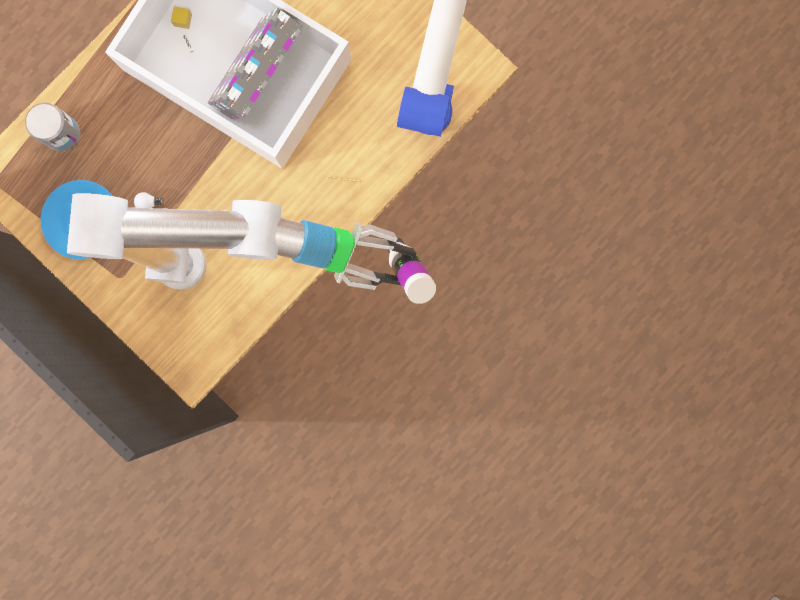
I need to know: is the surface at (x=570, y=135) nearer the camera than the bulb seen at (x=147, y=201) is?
No.

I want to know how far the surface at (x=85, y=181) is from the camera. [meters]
2.04 m.

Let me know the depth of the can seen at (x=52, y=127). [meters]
1.95 m.

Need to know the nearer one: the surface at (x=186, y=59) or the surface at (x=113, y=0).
The surface at (x=186, y=59).

